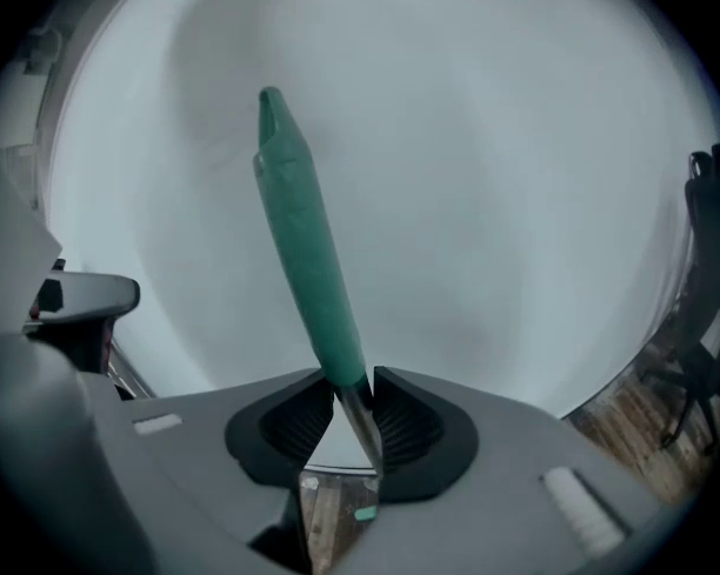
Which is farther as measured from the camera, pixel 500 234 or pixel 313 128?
pixel 500 234

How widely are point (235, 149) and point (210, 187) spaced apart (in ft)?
0.193

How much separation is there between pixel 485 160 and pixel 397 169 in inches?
3.99

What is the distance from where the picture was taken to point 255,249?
196 mm

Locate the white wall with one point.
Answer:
(513,161)

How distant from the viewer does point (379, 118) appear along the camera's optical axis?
0.454 feet

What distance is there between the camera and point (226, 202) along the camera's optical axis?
0.175 m

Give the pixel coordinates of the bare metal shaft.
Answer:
(360, 420)

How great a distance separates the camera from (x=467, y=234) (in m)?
0.179

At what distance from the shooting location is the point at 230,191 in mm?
171

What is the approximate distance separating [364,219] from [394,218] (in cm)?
3.2

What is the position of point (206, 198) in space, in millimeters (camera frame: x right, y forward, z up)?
(-199, 170, 115)

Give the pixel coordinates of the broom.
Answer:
[317,291]

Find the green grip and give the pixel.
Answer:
(298,209)

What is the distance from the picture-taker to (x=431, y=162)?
0.496 ft

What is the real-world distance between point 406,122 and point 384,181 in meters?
0.070

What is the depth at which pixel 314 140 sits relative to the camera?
0.148 meters

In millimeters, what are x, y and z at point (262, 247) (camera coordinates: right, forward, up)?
(-117, 195, 48)

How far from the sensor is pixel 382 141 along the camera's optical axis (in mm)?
148

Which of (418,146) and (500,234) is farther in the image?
(500,234)
